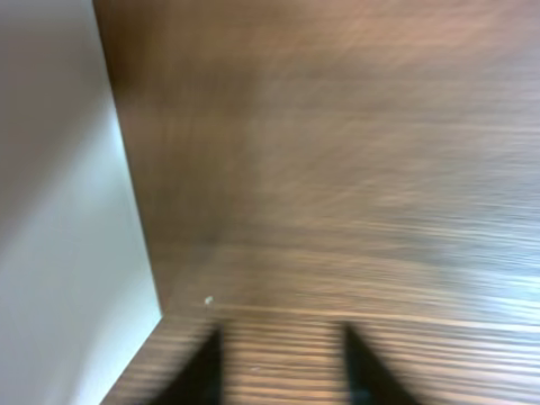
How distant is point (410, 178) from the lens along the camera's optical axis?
15.7 centimetres

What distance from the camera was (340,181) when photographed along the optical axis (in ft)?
0.54

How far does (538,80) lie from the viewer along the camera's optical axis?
0.436ft

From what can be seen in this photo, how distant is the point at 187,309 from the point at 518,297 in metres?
0.17

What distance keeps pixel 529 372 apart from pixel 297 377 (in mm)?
123

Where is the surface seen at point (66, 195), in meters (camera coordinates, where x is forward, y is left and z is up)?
(0.140, 0.075, 0.003)

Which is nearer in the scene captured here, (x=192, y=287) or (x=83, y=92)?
(x=83, y=92)

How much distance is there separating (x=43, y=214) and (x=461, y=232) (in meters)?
0.17

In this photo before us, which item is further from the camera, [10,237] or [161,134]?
[161,134]

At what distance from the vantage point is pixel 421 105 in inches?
5.71

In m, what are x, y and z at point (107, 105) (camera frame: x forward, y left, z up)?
(0.168, 0.073, 0.044)

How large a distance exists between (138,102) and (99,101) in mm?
16

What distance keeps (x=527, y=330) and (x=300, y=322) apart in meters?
0.11

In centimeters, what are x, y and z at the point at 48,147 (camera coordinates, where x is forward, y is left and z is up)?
(13.2, 7.7, 1.9)

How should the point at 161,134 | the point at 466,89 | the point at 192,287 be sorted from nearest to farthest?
the point at 466,89 < the point at 161,134 < the point at 192,287

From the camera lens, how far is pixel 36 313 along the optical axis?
126mm

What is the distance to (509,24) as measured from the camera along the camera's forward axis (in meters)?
0.13

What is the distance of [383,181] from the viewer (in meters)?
0.16

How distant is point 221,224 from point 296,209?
39 millimetres

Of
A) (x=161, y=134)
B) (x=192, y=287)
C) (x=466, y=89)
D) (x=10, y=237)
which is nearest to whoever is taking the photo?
(x=10, y=237)

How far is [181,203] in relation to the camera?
18.5cm

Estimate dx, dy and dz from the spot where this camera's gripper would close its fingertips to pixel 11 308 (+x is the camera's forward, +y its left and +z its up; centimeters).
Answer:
(2.2, 8.5, 0.2)

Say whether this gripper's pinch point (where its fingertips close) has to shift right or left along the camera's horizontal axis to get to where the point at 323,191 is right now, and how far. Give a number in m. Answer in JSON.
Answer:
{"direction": "right", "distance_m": 0.019}

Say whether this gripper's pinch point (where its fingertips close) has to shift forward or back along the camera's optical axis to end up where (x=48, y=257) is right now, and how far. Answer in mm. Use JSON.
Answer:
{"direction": "forward", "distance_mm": 36}

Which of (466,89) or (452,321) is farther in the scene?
(452,321)

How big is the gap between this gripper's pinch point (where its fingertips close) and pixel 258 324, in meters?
0.11

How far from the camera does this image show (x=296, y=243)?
0.590 ft
